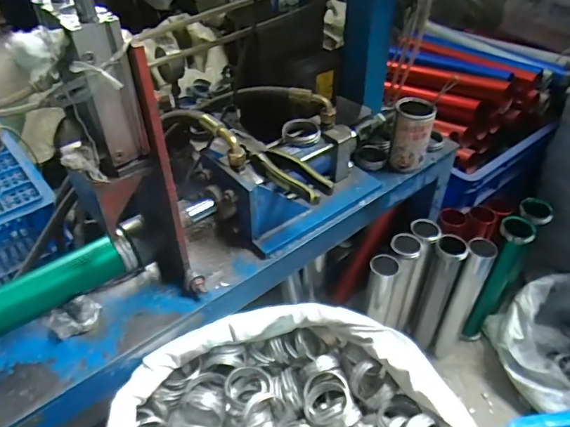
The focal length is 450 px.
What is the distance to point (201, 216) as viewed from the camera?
2.068 feet

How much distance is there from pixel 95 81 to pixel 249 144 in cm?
30.7

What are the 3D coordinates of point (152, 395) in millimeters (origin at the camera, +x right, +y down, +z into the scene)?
(-161, 221, 552)

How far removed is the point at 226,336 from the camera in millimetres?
583

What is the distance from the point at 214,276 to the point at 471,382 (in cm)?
72.1

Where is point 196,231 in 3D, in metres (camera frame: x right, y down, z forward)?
(-0.132, 0.027, 0.677)

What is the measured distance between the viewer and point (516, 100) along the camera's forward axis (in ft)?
3.550

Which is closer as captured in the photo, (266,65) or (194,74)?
(266,65)

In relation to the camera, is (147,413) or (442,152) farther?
(442,152)

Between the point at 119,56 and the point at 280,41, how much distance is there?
0.440m

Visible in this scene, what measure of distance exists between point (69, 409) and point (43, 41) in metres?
0.398

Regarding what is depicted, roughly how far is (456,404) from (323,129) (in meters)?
0.427

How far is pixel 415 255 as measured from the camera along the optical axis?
2.822 ft

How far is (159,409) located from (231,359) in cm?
10.7

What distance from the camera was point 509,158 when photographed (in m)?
1.033

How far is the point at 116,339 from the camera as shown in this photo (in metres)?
0.546

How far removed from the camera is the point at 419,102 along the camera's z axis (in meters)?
0.774

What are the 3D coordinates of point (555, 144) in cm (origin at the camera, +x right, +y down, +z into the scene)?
(64.8, -16.6, 108.7)

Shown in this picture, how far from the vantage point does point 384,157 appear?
0.806m

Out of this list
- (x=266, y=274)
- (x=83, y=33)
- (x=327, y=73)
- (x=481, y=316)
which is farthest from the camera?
(x=481, y=316)

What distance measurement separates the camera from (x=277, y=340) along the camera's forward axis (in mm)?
613

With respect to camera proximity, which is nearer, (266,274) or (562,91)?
(266,274)

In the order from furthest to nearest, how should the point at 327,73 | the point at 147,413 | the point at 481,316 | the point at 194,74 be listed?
the point at 194,74
the point at 481,316
the point at 327,73
the point at 147,413
